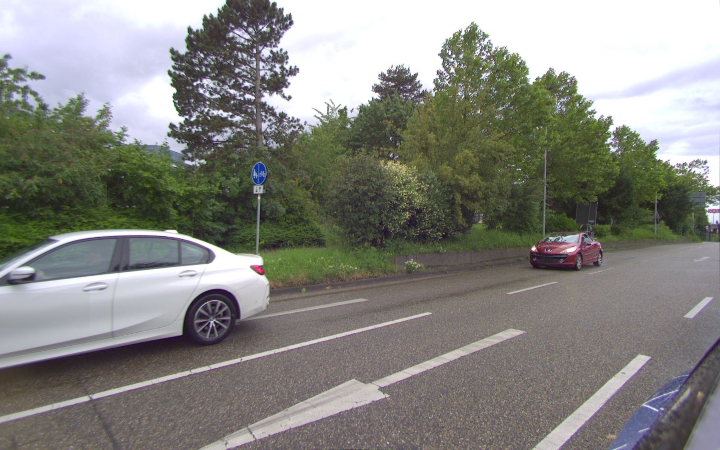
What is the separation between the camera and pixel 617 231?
1355 inches

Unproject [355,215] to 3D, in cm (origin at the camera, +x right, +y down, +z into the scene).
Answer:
(2, -17, 1173)

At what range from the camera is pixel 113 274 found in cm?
416

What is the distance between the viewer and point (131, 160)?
11963 mm

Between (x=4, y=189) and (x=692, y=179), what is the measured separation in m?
84.5

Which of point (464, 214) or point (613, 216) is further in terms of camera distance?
point (613, 216)

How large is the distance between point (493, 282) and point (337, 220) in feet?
16.5

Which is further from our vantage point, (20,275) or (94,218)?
(94,218)

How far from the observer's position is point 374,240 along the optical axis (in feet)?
45.5

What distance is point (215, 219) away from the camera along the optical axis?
18.3m

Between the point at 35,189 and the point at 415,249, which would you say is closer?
the point at 35,189

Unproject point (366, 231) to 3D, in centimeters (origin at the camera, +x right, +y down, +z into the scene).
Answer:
(36, 33, 1205)

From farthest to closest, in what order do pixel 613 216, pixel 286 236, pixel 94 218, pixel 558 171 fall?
pixel 613 216 → pixel 558 171 → pixel 286 236 → pixel 94 218

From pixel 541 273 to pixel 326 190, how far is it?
24.8 feet

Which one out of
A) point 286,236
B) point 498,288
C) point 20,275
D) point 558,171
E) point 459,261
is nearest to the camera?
point 20,275

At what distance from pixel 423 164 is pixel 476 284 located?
6.17 m

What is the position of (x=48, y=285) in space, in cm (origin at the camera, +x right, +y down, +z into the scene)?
(-310, 63, 375)

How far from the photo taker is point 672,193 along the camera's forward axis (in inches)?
2035

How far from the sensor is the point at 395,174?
13508 millimetres

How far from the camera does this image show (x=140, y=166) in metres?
12.1

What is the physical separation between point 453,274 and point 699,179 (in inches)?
2913

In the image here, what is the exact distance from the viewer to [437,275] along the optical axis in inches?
466

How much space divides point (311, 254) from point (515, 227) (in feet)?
45.6
